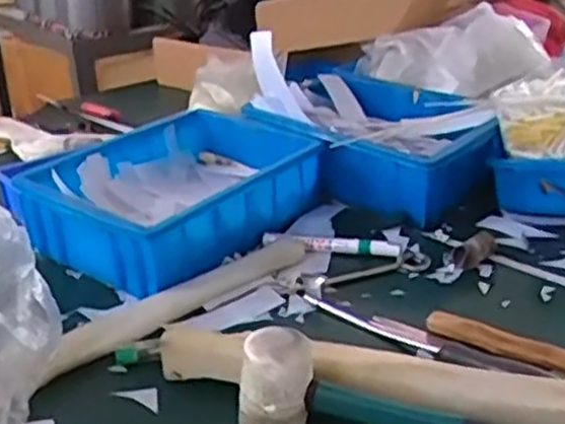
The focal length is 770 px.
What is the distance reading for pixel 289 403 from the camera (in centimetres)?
50.0

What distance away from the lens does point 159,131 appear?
0.872 meters

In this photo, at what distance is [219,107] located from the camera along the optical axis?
35.91 inches

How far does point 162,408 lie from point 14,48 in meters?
2.099

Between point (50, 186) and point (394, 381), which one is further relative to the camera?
point (50, 186)

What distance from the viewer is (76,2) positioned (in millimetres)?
1370

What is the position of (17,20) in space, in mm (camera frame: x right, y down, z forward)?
(-558, -403, 1633)

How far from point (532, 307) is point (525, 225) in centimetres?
14.5

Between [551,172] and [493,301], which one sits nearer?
[493,301]

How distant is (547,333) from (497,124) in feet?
0.809

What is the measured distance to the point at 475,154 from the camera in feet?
2.654

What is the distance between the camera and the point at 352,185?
816mm

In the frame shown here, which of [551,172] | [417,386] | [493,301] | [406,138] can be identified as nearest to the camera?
[417,386]

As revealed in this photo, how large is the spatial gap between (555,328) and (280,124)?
1.213ft

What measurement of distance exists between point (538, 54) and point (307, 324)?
1.436 feet

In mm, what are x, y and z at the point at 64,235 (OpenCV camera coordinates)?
(-204, 22, 726)

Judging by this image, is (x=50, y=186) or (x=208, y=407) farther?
(x=50, y=186)

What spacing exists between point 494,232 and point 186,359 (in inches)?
14.32

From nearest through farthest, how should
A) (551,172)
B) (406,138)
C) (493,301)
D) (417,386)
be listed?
(417,386)
(493,301)
(551,172)
(406,138)

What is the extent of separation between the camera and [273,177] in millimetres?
774

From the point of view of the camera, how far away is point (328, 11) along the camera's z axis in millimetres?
1018

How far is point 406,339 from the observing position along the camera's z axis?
62.2cm

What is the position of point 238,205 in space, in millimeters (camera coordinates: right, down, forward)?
(-42, -6, 741)
